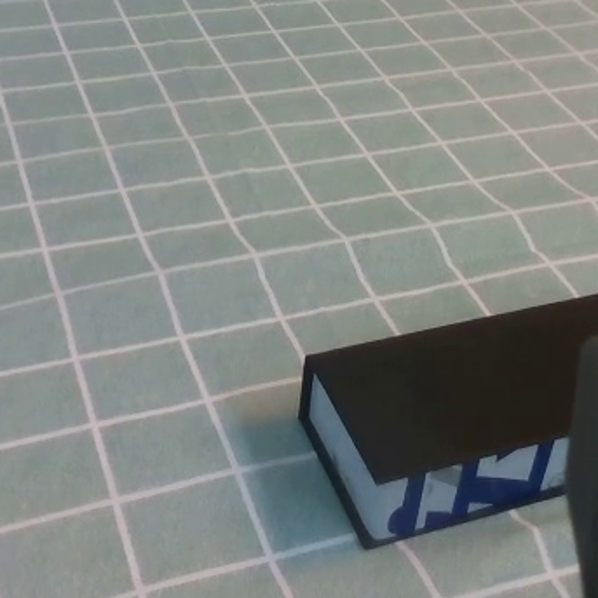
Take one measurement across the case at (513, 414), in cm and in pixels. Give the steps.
Actual size ≈ 7.4 cm
Opposite edges: (492, 316), (533, 501)
Size in the image = √((533 − 492)² + (501 − 316)²) = 189 px
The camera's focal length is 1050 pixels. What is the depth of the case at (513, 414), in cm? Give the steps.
Distance = focal length × actual size ÷ size in the image = 1050 × 7.4 ÷ 189 = 41.1 cm
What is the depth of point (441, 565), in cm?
38.4
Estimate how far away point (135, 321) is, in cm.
48.2
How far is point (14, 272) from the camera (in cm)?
50.7
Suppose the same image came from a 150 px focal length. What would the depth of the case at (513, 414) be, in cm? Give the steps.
Distance = focal length × actual size ÷ size in the image = 150 × 7.4 ÷ 189 = 5.9 cm
